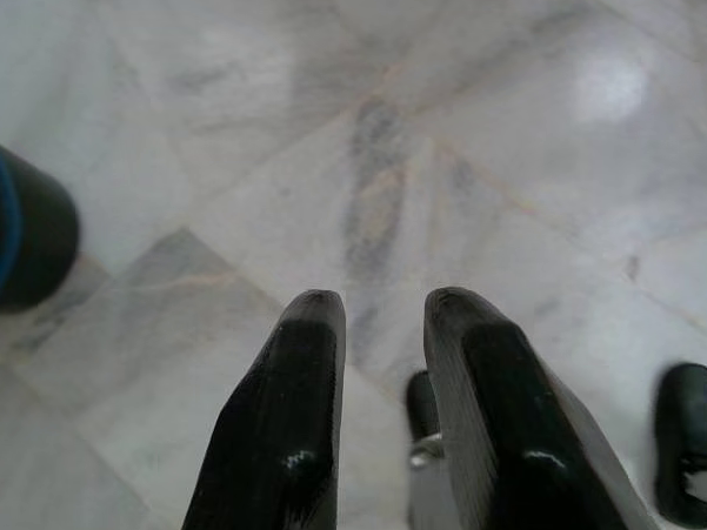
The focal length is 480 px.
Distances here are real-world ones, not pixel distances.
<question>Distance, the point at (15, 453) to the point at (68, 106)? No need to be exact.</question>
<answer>Approximately 57 cm.</answer>
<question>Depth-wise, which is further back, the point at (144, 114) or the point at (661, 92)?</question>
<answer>The more distant is the point at (144, 114).</answer>
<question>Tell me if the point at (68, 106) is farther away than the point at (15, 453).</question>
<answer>yes</answer>
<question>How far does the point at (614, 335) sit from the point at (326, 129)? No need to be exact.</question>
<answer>Around 48 cm, point to point.</answer>
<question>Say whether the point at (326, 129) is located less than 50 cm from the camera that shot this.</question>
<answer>no</answer>
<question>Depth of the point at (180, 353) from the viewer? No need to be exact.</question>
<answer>It's 67 cm away.</answer>
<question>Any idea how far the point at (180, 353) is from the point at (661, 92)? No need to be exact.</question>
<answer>~76 cm</answer>
